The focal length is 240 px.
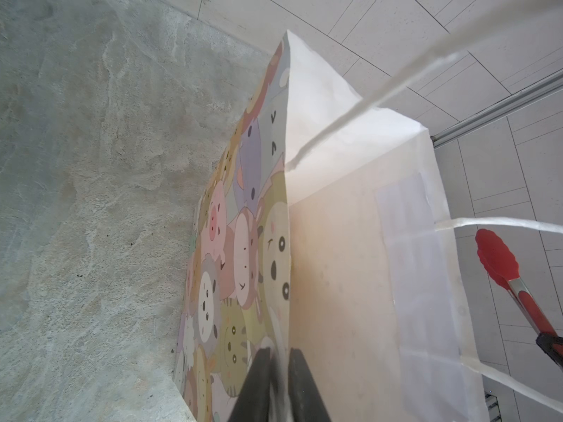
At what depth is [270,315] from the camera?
0.285ft

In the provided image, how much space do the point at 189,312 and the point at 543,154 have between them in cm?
88.3

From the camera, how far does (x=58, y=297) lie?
0.785 ft

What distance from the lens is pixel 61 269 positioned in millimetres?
246

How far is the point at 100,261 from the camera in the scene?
0.27 metres

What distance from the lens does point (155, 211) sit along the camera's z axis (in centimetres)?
30.8

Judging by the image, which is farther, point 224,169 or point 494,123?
point 494,123

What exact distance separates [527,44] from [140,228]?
2.740 feet

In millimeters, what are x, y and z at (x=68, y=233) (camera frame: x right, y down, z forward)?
(-237, 24, 256)

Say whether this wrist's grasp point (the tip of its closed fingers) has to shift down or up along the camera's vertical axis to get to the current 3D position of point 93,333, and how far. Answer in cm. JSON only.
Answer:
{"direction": "down", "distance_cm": 6.9}

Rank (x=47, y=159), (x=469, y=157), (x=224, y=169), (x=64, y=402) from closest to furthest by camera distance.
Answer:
(x=224, y=169) < (x=64, y=402) < (x=47, y=159) < (x=469, y=157)

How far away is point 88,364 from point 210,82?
39.8 cm

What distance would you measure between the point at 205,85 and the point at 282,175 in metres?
0.37

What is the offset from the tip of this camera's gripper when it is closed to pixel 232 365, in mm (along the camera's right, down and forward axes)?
(-23, 19, 26)

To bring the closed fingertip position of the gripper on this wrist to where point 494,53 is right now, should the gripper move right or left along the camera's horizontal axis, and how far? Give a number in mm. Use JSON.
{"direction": "right", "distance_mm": 483}

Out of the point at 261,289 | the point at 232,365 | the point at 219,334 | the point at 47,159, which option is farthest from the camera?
the point at 47,159

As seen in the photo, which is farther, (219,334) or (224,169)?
(224,169)

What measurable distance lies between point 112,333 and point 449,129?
3.260 ft

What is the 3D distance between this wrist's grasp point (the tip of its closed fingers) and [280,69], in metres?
0.11

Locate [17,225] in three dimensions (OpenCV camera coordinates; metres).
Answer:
(-0.272, 0.014, 0.238)

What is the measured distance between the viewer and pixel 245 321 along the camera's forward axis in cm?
10.9

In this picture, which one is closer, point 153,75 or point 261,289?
point 261,289

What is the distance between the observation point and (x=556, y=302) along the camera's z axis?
0.56m

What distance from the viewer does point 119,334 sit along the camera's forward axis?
10.11 inches

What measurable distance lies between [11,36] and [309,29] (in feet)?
1.49

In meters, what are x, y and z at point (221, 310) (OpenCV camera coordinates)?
(-0.038, 0.060, 0.147)

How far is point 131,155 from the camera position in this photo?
0.31m
